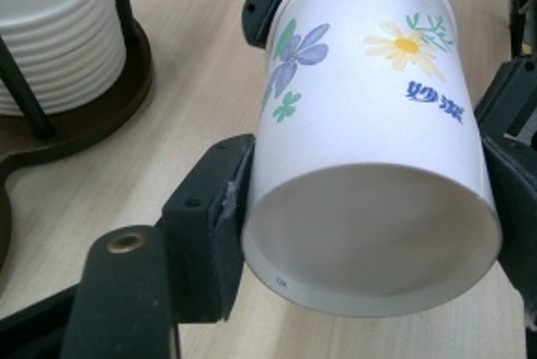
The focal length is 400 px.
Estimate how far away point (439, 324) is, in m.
0.177
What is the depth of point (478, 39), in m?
0.302
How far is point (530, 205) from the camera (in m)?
0.071
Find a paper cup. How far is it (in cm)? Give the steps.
Position in the image: (372, 235)
Endpoints: (255, 162), (473, 115)
Size in pixels = √((473 − 255)² + (162 − 115)²) = 223 px
Actual size ≈ 4.5 cm
Distance = focal length × actual size / size in pixels = 400 × 4.5 / 223 = 8.1 cm
